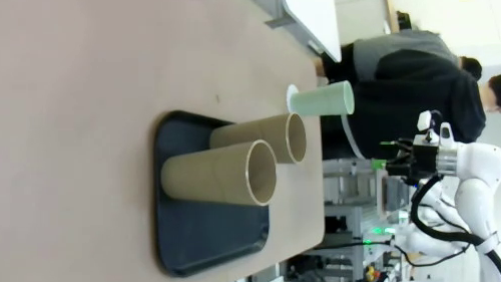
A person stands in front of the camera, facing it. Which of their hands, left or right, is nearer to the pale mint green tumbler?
Left.
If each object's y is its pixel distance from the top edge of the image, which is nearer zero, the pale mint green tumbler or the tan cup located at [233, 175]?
The pale mint green tumbler.
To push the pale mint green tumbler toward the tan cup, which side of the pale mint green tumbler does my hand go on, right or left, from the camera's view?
Right.
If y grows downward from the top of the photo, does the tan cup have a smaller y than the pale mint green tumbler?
No.
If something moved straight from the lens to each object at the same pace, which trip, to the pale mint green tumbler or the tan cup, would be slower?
The pale mint green tumbler.
